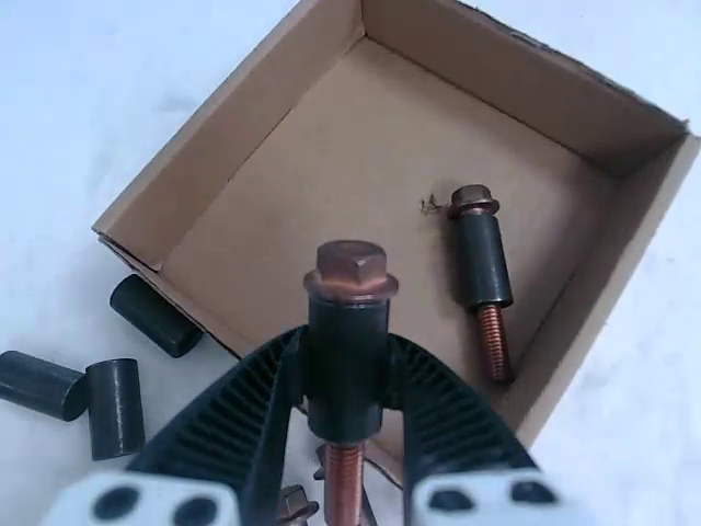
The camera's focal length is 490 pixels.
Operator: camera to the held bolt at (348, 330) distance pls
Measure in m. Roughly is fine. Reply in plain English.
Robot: Roughly 0.11 meters.
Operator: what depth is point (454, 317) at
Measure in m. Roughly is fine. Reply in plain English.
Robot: 0.20 meters from the camera.
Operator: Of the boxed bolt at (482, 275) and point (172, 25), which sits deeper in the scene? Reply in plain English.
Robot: Point (172, 25) is further.
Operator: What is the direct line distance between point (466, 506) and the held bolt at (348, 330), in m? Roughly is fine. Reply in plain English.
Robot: Looks like 0.05 meters.
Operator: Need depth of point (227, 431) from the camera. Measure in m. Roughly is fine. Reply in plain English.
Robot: I'd say 0.09 meters.
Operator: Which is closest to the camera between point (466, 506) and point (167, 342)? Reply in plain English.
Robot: Point (466, 506), it seems.
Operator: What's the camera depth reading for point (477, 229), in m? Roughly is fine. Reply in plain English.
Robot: Roughly 0.20 meters.
